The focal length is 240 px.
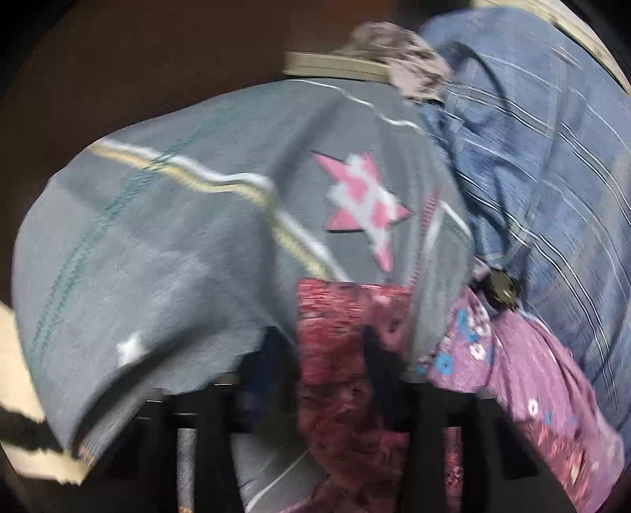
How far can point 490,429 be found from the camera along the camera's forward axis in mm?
46

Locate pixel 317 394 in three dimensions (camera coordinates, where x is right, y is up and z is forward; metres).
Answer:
(-0.001, -0.052, 0.094)

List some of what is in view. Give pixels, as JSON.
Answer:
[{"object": "pink star", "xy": [358, 190]}]

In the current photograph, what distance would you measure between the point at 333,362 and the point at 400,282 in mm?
66

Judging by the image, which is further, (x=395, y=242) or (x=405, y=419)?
(x=395, y=242)

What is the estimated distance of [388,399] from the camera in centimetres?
6.8

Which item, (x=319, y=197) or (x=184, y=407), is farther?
(x=319, y=197)

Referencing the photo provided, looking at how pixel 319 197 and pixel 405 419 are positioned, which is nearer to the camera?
pixel 405 419

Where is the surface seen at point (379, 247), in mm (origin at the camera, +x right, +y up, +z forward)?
(37, 14, 146)

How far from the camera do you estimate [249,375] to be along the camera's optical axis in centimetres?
7.5

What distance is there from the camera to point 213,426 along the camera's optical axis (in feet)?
0.170

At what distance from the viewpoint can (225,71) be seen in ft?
0.708

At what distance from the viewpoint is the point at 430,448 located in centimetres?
4.4

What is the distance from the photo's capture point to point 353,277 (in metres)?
0.151

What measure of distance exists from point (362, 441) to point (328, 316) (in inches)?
2.32

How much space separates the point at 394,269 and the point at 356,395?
0.078m

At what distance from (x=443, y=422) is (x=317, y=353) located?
6.2cm

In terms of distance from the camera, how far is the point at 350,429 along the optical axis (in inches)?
3.33
